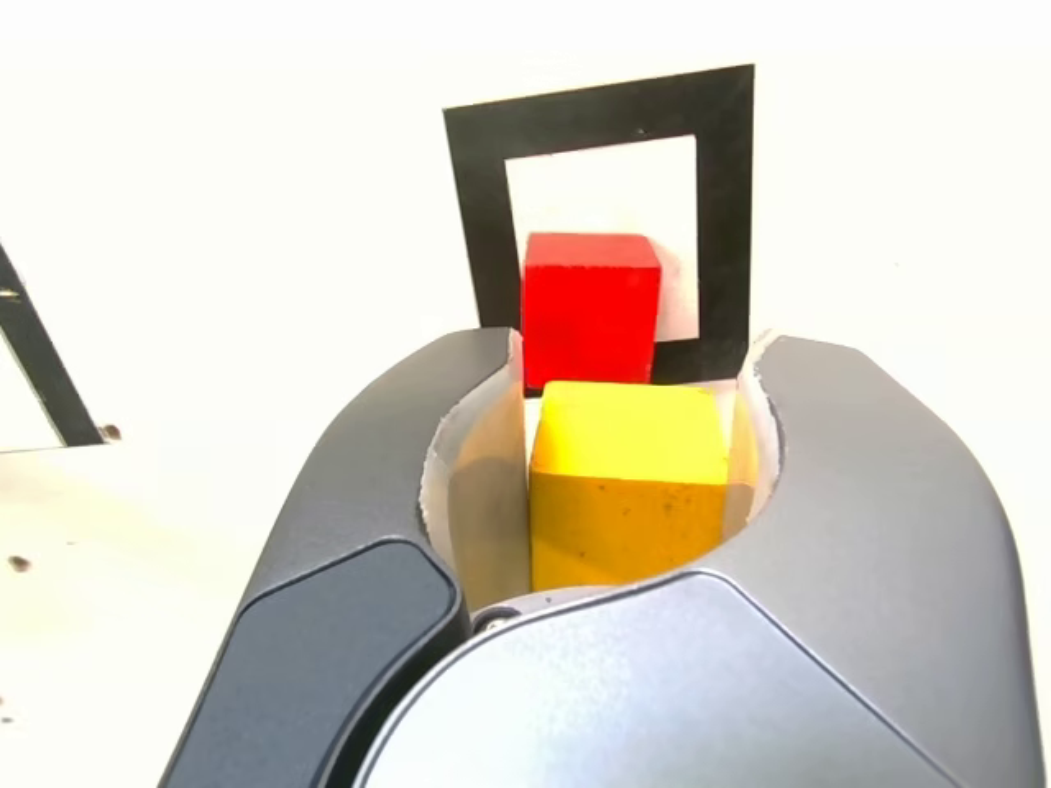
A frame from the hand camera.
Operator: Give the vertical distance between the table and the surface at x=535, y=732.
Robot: 188 millimetres.
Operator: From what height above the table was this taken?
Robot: 221 millimetres.
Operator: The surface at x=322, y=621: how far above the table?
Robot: 175 millimetres.
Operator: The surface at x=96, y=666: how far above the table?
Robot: 0 millimetres.
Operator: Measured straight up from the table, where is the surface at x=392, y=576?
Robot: 169 millimetres.
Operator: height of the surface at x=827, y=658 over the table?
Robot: 183 millimetres.
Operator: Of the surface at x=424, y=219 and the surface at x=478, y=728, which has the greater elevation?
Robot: The surface at x=478, y=728.
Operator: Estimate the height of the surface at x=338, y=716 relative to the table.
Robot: 184 millimetres.
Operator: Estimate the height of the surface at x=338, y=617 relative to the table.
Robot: 174 millimetres.
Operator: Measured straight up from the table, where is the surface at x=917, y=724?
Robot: 188 millimetres.
